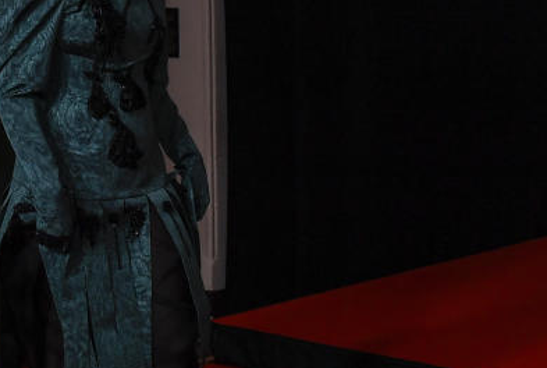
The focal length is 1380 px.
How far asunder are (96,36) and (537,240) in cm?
291

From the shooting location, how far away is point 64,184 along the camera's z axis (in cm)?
264

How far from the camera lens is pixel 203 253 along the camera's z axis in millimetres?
5685

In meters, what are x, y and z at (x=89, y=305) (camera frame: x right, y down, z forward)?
(-0.36, 0.24, 2.70)

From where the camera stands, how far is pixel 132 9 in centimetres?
270

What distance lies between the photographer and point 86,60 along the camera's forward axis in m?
2.68

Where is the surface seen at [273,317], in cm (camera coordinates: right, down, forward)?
(0, 41, 426)

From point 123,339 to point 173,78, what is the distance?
314cm

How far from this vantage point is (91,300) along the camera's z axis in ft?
8.85

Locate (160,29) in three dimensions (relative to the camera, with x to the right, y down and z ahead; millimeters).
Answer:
(-221, -303, 2742)

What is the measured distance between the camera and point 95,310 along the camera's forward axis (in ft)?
8.85

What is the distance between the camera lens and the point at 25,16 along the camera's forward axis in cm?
263

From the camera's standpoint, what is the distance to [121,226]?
2.71 meters

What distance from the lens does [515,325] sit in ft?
13.2
